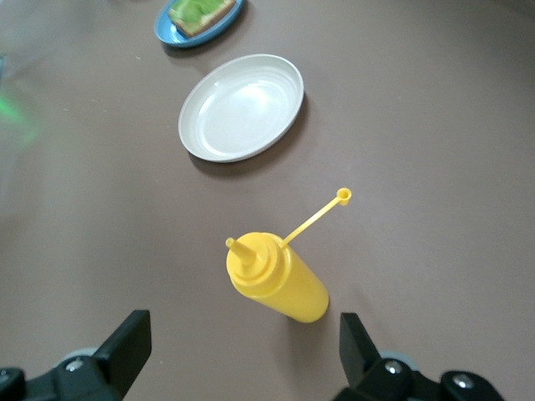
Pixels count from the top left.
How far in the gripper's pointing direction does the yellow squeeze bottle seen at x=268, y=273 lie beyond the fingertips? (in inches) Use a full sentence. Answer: Moving straight along its axis, the tool tip reaches the level of the yellow squeeze bottle seen at x=268, y=273 after 1.7 inches.
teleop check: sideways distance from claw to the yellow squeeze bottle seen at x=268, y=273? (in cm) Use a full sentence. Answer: For the fingers to line up with the yellow squeeze bottle seen at x=268, y=273, the hand should shift 1.1 centimeters to the right.
